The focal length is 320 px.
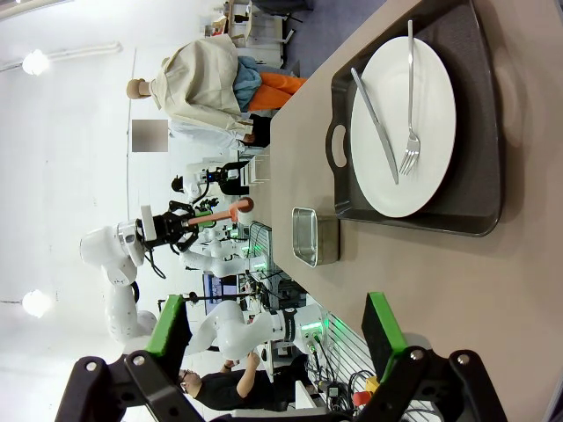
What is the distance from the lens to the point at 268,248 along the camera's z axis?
7.545 ft

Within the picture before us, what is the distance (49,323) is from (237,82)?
12.277 ft

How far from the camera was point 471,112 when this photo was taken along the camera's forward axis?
0.301m

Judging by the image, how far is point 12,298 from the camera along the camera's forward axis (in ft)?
9.759

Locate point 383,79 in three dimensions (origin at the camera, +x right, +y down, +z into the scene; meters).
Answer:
(0.155, -0.210, 0.444)

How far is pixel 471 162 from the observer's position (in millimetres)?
310

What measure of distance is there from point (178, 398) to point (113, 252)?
75.1 cm

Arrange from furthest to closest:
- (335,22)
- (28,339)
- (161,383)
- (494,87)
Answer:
(28,339)
(335,22)
(494,87)
(161,383)

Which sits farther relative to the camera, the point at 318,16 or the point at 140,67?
the point at 140,67

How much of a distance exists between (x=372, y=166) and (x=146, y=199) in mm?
3439

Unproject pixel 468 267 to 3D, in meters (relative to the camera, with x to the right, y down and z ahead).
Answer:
(0.214, 0.060, 0.320)

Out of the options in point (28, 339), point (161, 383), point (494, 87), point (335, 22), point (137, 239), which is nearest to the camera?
point (161, 383)

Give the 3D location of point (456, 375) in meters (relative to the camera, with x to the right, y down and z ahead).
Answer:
(0.055, 0.051, 0.081)

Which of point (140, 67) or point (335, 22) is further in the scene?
point (140, 67)

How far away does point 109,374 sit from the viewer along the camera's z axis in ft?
0.284

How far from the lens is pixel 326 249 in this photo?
0.655m

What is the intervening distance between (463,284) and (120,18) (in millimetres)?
4489

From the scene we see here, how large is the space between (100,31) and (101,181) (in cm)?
198.0

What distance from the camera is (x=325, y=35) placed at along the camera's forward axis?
114.24 inches

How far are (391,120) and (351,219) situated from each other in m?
0.198

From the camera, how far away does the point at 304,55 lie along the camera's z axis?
3.514 metres

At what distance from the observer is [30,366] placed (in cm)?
299.6

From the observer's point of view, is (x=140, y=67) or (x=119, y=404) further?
(x=140, y=67)
